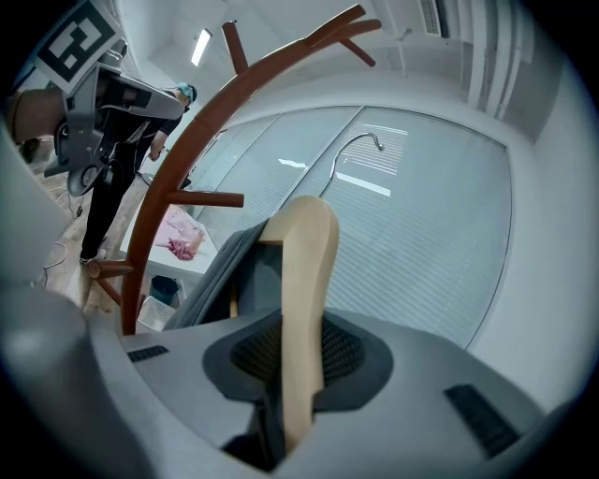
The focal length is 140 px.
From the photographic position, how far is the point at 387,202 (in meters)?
0.506

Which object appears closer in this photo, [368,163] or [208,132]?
[208,132]

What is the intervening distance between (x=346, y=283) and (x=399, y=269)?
192 mm

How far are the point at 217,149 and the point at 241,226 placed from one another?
2.322m

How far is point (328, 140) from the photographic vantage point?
0.782m

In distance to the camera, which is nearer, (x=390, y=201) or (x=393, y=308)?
(x=393, y=308)

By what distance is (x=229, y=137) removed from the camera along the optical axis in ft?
6.719

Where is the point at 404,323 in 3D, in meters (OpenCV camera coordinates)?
(0.338, 0.272, 0.350)

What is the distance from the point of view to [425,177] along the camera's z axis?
445mm

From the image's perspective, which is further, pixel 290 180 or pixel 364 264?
pixel 290 180

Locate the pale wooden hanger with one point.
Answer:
(304, 272)

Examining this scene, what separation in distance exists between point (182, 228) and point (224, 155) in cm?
160.8

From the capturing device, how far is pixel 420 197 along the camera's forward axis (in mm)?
440

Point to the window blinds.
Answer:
(421,235)

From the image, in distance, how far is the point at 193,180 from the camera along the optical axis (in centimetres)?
231.5

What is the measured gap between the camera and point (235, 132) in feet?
6.482

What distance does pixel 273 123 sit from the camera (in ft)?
4.251

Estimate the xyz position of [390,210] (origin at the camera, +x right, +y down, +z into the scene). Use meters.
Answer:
(0.358, -0.113, 0.492)

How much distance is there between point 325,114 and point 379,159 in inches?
28.34
